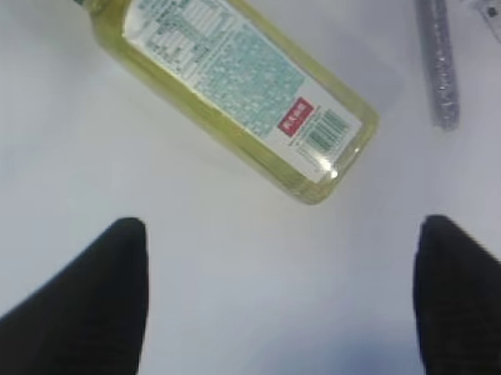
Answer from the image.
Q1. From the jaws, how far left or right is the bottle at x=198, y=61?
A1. 1.4 inches to the left

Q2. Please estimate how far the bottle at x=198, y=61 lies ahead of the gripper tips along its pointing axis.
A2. 6.3 inches

